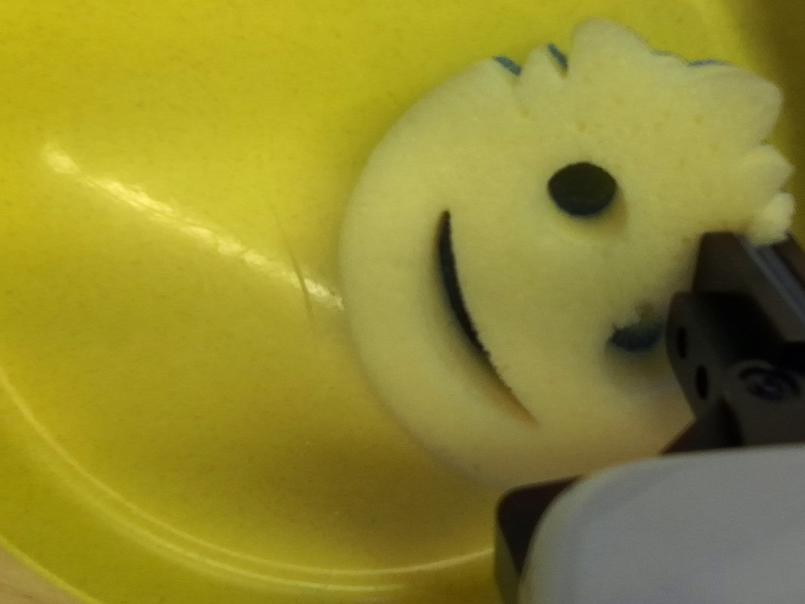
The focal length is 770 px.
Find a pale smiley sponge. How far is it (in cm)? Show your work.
Location: (527, 265)
Opposite edges: (440, 458), (653, 49)
Size in the image = √((653 − 440)² + (458 − 49)²) = 461 px
Physical size ≈ 10.2 cm
Distance = focal length × physical size ÷ size in the image = 770 × 10.2 ÷ 461 = 17.0 cm
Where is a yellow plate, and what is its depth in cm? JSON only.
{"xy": [124, 322], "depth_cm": 20.7}
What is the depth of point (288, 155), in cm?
19.7
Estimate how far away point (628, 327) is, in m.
0.164
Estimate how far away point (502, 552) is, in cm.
10.0
